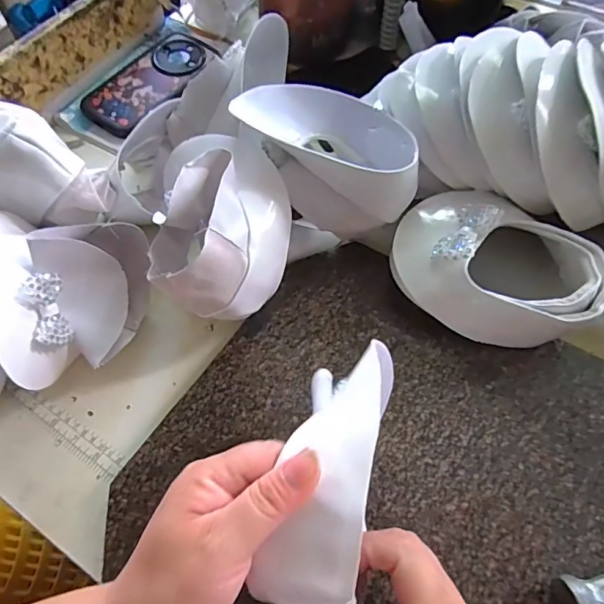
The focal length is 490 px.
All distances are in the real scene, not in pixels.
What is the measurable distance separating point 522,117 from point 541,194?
6.1 centimetres

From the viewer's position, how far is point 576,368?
37.9 centimetres

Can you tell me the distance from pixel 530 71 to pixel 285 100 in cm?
18.9

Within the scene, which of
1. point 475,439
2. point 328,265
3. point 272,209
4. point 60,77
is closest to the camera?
point 475,439

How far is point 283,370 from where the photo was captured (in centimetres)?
38.9

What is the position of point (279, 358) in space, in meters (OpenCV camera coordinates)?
(-0.019, 0.048, 0.395)

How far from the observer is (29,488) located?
14.32 inches

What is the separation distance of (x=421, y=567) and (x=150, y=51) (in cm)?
61.8

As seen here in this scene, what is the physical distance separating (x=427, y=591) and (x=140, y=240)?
0.335 meters

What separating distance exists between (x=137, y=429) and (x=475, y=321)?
0.285m

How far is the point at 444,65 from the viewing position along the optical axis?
412 mm

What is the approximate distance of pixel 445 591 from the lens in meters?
0.226

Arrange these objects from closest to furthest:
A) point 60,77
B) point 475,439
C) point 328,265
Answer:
point 475,439 < point 328,265 < point 60,77

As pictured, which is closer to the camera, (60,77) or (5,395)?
(5,395)

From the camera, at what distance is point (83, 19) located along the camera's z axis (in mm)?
553

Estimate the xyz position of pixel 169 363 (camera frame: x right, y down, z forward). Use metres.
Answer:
(-0.116, 0.055, 0.417)

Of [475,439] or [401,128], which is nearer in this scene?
[475,439]

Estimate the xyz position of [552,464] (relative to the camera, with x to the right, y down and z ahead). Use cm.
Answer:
(17.6, 11.6, 34.1)

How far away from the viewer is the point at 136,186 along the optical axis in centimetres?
52.1

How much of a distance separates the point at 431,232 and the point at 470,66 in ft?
0.410

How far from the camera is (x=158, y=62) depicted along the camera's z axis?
59.6 cm

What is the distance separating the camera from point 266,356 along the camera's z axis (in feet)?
1.301

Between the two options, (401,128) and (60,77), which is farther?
(60,77)
